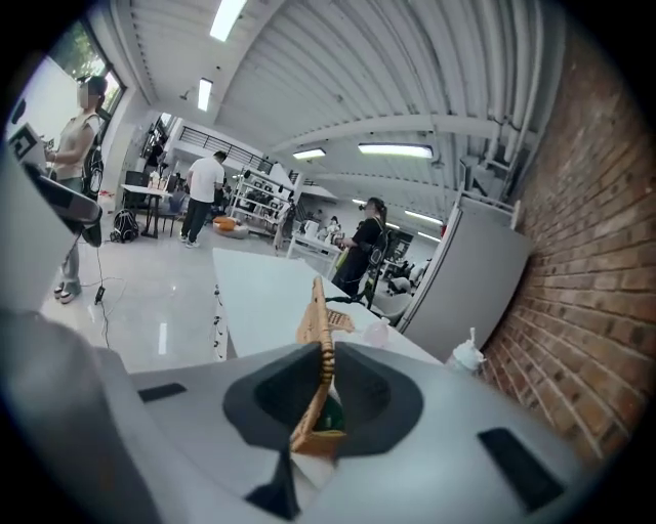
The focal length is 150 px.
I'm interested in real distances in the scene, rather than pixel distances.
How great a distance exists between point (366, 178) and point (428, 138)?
236.4 cm

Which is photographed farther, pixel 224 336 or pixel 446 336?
pixel 446 336

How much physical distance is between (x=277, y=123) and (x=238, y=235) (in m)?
2.843

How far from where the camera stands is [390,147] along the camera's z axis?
1898mm

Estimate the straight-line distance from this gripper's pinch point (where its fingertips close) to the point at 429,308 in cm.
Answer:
105.4

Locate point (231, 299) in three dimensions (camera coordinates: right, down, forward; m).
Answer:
(-0.302, 0.112, 0.427)

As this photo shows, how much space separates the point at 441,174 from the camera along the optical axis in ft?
7.942

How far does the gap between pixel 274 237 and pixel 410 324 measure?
14.782ft

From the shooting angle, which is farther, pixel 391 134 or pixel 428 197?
pixel 428 197

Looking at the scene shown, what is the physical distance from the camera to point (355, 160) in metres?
3.379

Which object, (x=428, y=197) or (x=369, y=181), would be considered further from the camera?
(x=369, y=181)

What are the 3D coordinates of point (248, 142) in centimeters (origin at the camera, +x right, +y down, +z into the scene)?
(-231.2, -347.7, 350.2)

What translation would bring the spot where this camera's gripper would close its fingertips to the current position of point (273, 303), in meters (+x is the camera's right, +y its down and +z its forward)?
(-0.185, 0.086, 0.401)

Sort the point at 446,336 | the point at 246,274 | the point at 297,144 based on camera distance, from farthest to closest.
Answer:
the point at 297,144 > the point at 446,336 > the point at 246,274

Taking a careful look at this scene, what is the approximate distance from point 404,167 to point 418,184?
660 millimetres

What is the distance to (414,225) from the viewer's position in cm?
427.9

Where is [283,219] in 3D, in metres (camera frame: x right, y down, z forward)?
(-1.233, -1.188, 4.024)

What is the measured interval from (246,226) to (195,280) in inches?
103.39

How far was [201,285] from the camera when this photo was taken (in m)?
1.454

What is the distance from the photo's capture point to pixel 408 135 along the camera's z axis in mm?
1886

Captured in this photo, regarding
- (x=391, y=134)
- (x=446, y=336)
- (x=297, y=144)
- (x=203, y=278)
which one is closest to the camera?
(x=446, y=336)

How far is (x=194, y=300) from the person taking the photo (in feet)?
3.939

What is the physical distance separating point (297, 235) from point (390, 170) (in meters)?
2.818

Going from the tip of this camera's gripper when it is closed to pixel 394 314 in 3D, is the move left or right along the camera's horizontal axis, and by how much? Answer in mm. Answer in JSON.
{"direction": "right", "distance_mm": 483}

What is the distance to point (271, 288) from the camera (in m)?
0.598

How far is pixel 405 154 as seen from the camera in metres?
1.864

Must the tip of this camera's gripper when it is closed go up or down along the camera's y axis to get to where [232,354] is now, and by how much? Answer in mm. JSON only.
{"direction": "down", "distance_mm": 393}
